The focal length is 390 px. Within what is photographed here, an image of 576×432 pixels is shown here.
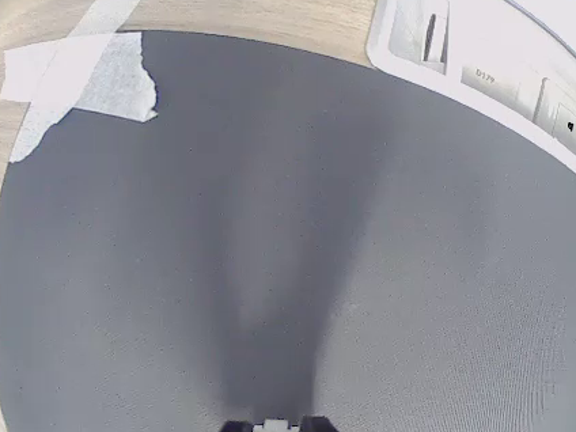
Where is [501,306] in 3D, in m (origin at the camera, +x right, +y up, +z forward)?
(0.060, -0.025, 0.088)

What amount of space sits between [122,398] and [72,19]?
0.485 ft

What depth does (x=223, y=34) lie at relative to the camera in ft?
0.332

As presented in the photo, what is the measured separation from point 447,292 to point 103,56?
0.422 feet

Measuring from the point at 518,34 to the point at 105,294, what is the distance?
0.220m

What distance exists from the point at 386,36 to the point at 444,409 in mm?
111

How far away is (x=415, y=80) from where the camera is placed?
9.7cm

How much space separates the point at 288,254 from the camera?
0.092 meters

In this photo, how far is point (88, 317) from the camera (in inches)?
3.66

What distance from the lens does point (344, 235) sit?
0.303 feet

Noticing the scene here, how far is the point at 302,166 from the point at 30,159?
3.72 inches

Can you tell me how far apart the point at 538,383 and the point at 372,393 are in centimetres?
6.4

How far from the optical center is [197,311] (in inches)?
3.62

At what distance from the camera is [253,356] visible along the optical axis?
3.55 inches

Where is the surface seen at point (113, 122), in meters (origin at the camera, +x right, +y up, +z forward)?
(-0.051, 0.028, 0.099)

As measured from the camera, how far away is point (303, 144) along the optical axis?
0.095m

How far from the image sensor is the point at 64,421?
0.089 m

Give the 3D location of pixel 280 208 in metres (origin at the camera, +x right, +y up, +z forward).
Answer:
(-0.002, 0.002, 0.094)
